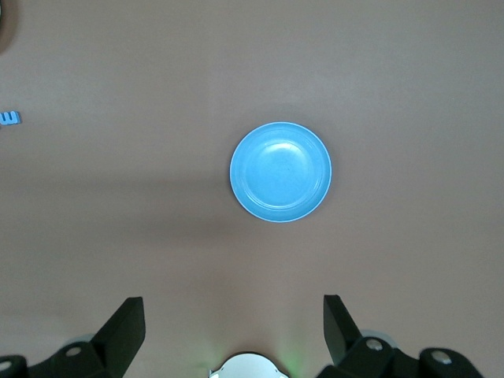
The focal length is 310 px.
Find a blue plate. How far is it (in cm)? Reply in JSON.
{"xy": [280, 171], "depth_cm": 61.5}
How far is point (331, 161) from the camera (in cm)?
61.1
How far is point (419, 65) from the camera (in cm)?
56.9
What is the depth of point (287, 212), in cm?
62.1
